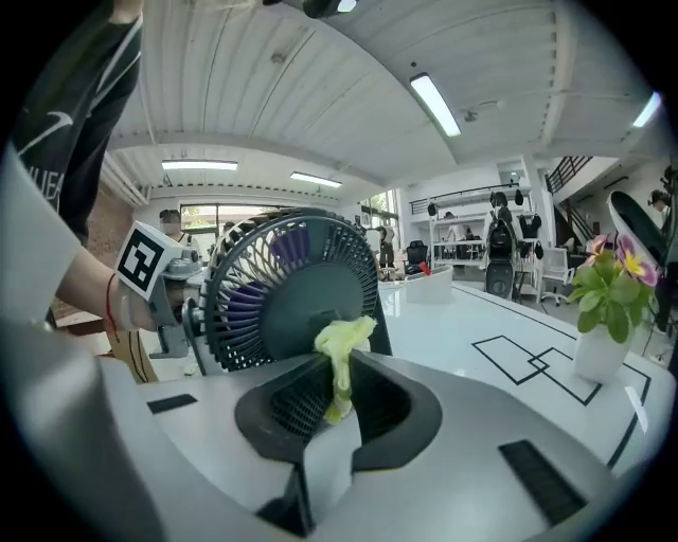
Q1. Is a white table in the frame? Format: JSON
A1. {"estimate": true}

